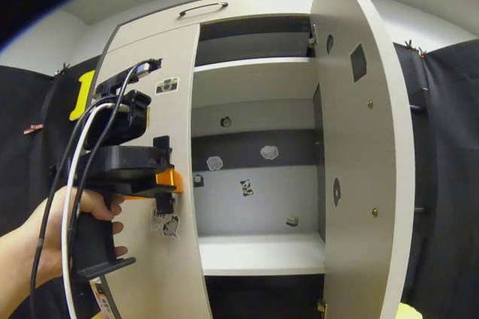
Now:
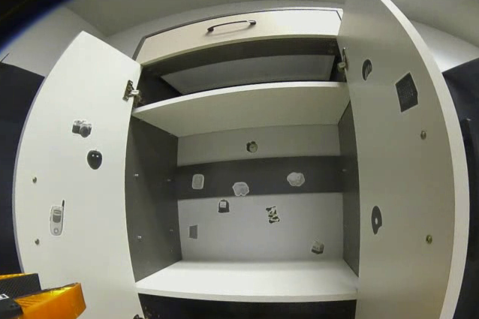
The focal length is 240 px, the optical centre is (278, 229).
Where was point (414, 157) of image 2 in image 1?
[364, 128]
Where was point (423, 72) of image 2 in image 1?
[371, 42]
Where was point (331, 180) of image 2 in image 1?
[306, 153]
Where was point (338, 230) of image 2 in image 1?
[312, 202]
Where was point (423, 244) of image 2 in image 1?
[371, 217]
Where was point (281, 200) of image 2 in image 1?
[255, 173]
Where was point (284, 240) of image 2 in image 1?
[258, 213]
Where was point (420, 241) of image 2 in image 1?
[368, 214]
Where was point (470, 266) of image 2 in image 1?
[450, 243]
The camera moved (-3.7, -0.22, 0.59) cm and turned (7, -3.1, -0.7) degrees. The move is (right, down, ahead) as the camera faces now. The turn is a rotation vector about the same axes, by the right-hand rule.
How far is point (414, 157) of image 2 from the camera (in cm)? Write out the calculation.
Match in image 1: (364, 128)
Lens distortion: too large to triangulate
Depth by eye ≈ 18.4 cm
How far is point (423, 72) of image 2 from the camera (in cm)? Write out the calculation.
Match in image 1: (371, 42)
Lens distortion: too large to triangulate
Depth by eye ≈ 12.4 cm
